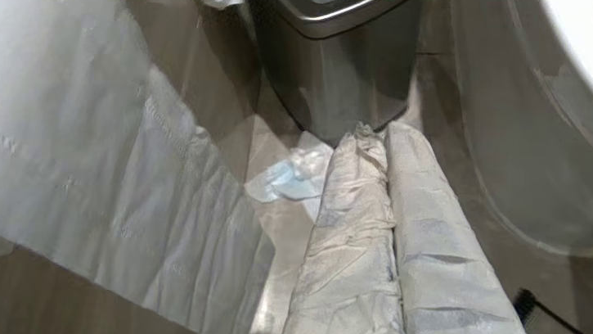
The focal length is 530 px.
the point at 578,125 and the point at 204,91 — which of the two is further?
the point at 204,91

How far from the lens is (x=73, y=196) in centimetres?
19.0

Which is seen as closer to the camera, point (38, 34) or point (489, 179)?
point (38, 34)

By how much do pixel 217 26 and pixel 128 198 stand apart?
46.9 centimetres

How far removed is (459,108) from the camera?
0.82 m

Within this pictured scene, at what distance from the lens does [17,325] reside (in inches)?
12.63

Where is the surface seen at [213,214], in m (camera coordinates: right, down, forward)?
(-0.049, 0.029, 0.331)

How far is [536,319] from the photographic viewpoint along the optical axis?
26.60 inches

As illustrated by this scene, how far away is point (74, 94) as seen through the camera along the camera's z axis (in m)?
0.18

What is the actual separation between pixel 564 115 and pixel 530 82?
0.07m

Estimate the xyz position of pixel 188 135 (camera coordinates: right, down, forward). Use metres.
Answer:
(-0.053, -0.016, 0.273)

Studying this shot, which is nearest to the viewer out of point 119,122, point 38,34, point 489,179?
point 38,34

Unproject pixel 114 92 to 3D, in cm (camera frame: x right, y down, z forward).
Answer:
(-6.7, -2.8, 20.5)

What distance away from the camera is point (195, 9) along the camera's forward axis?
584 mm

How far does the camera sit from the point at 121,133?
213mm

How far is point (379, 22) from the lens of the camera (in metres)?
0.58

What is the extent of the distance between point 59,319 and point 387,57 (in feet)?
1.47

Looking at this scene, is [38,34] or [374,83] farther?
[374,83]

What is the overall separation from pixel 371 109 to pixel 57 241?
1.898 ft

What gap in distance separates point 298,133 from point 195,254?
20.78 inches

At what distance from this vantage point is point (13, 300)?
1.038 ft

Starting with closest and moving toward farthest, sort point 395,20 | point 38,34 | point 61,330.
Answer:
point 38,34, point 61,330, point 395,20
